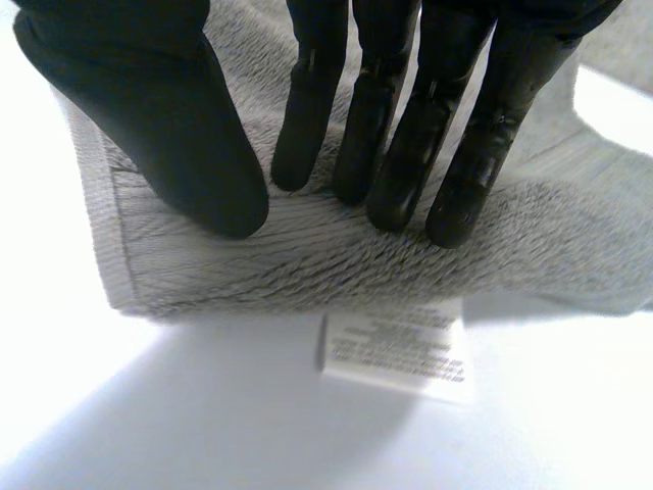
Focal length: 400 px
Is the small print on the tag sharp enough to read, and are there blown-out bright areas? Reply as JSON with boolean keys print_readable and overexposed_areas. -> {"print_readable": false, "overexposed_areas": true}
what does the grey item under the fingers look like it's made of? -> It looks like soft, looped terry fabric.
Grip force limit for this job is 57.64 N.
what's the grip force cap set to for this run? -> The grip force cap is 57.64 N.
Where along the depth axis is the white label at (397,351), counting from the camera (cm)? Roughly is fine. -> About 12 centimeters.
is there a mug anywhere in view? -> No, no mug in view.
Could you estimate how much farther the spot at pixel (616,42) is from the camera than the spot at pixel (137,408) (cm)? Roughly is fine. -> About 47 centimeters.
